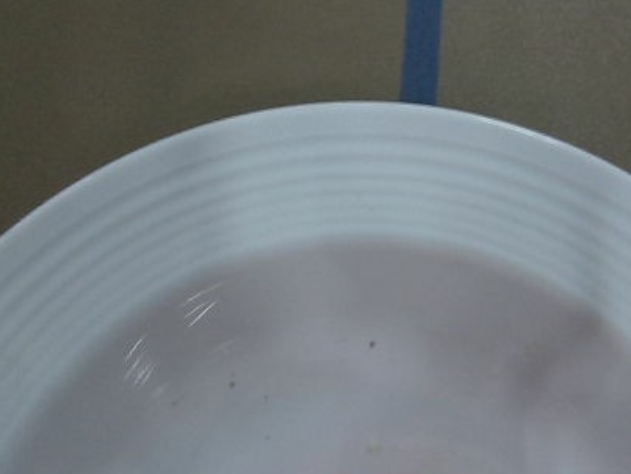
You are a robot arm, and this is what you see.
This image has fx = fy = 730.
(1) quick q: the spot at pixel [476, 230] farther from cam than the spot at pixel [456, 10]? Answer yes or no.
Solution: no
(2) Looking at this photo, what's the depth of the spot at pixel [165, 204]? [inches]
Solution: 6.1 inches
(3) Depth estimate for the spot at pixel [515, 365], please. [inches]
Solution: 6.6 inches
